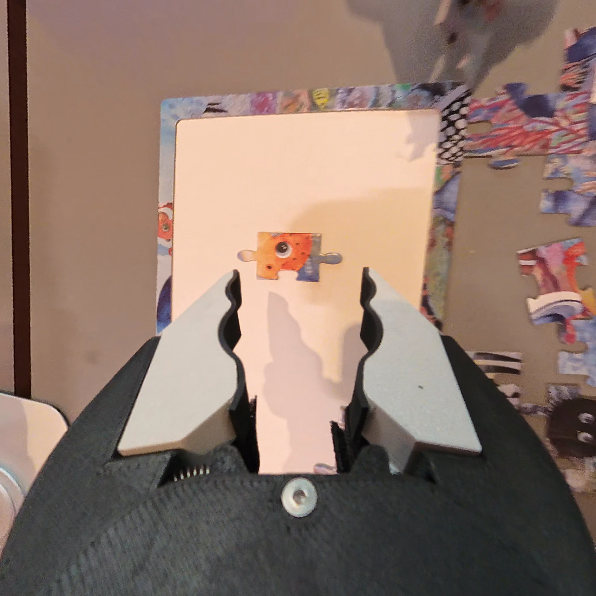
1. how far is it the spot at (141, 342) to the spot at (143, 402)
(a) 19.3 cm
(b) 9.1 cm
(a) 19.3 cm
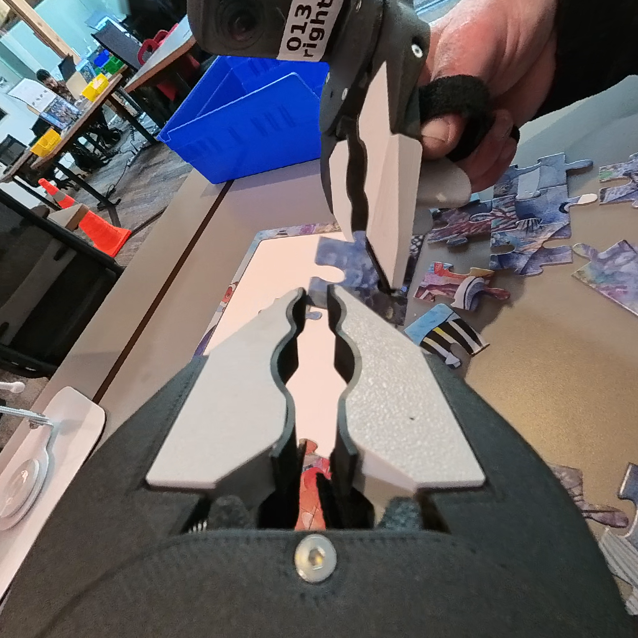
2. how far is it the spot at (511, 616) to the spot at (585, 456)
(a) 146.9 cm
(b) 70.0 cm
(c) 15.9 cm
(d) 33.3 cm
(c) 15.9 cm
